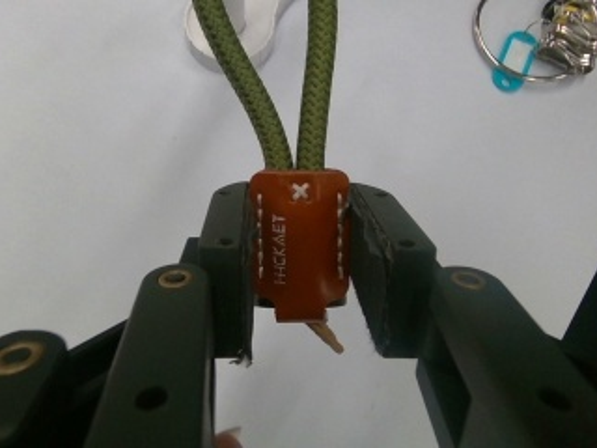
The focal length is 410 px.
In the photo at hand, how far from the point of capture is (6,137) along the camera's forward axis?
239 mm

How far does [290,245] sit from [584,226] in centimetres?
26.4

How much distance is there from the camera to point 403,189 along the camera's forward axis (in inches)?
10.43

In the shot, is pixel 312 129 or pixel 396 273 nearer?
pixel 396 273

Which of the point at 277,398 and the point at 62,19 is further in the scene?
the point at 62,19

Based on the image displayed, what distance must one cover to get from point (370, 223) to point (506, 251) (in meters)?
0.217

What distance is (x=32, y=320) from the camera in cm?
22.3

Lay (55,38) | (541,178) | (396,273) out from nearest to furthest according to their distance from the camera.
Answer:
(396,273) < (55,38) < (541,178)

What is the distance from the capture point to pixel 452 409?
6.8cm

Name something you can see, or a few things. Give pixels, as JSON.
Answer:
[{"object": "cord", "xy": [254, 94]}, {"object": "key ring", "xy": [532, 47]}]

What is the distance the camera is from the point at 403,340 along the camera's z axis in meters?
0.080

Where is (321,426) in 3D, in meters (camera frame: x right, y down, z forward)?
(0.013, 0.117, 0.235)

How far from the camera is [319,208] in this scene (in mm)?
92

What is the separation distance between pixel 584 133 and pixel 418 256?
285 millimetres

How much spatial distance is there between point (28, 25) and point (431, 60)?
27.0cm

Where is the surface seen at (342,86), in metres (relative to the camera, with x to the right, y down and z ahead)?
(0.029, -0.091, 0.272)

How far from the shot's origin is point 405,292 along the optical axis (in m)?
0.076

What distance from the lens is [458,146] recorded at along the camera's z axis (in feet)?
0.903
